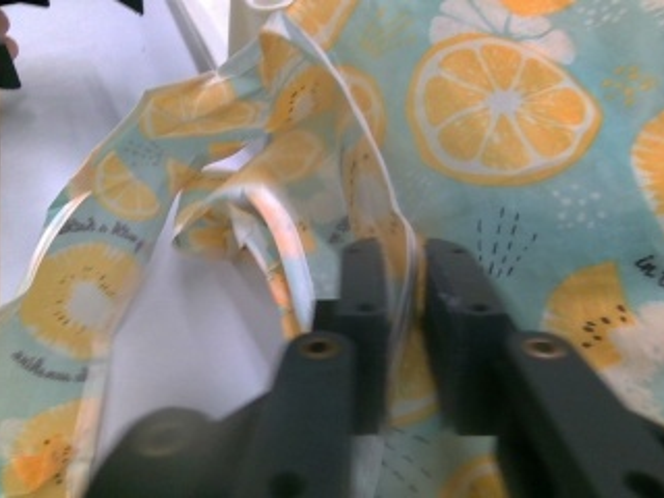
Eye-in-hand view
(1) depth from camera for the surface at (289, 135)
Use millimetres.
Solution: The surface at (289, 135) sits about 166 millimetres away.
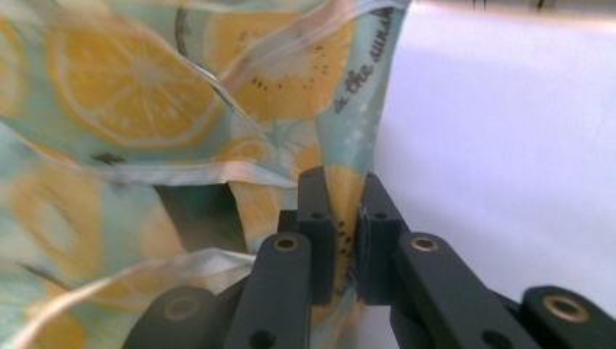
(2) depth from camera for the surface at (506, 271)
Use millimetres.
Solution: The surface at (506, 271) sits about 144 millimetres away.
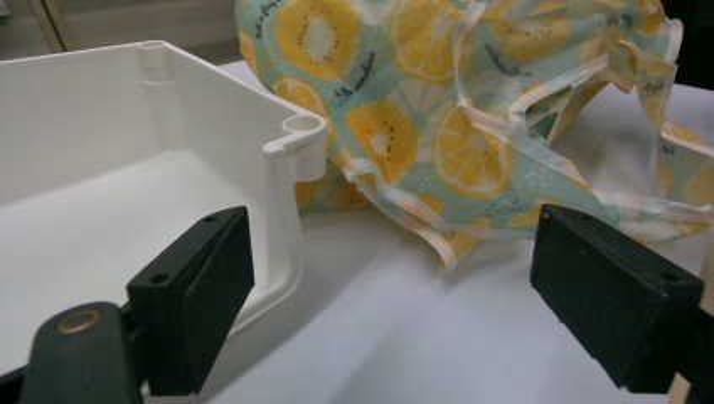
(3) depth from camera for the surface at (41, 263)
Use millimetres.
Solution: The surface at (41, 263) sits about 195 millimetres away.
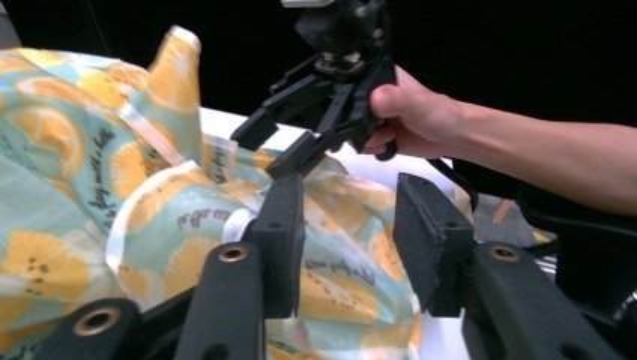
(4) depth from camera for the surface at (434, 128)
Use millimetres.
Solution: The surface at (434, 128) sits about 261 millimetres away.
